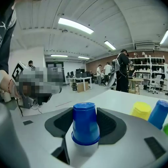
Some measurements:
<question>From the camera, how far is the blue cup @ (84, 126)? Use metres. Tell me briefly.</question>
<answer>The estimated depth of the blue cup @ (84, 126) from the camera is 0.065 m.</answer>
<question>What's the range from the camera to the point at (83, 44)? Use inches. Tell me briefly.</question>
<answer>Along the camera's viewing axis, the point at (83, 44) is 102.2 in out.</answer>
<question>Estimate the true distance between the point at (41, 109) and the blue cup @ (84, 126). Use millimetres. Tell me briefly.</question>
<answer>The distance from the point at (41, 109) to the blue cup @ (84, 126) is 2037 mm.</answer>
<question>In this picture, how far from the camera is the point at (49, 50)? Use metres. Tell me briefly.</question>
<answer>In camera coordinates, the point at (49, 50) has a depth of 2.624 m.</answer>
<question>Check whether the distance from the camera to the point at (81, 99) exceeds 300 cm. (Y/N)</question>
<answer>N</answer>
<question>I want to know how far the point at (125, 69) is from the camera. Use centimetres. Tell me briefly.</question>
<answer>Looking through the camera, the point at (125, 69) is about 99.4 cm away.</answer>
